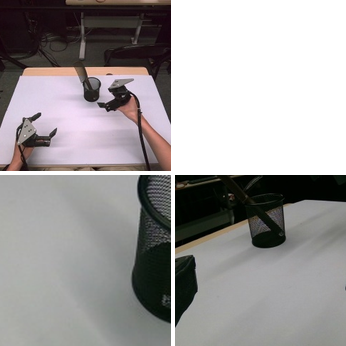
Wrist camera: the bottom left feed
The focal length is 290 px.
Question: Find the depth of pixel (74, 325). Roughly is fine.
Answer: Approx. 23 centimetres.

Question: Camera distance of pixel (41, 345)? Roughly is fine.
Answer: Approx. 22 centimetres.

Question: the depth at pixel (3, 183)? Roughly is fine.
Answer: Approx. 35 centimetres.

